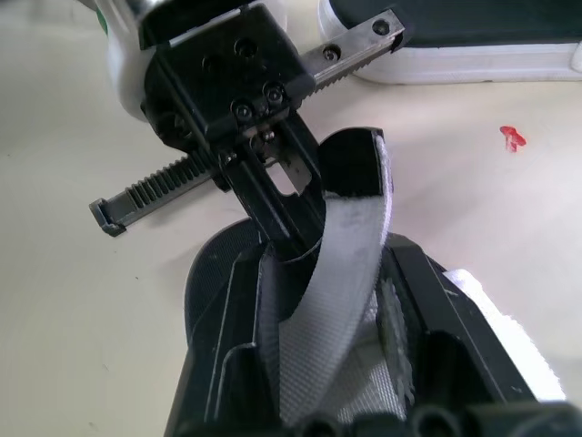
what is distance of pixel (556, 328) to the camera 13.0 centimetres
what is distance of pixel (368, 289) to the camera 7.4 centimetres
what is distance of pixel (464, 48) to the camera 15.2 centimetres
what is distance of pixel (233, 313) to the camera 6.6 centimetres
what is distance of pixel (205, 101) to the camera 8.9 centimetres
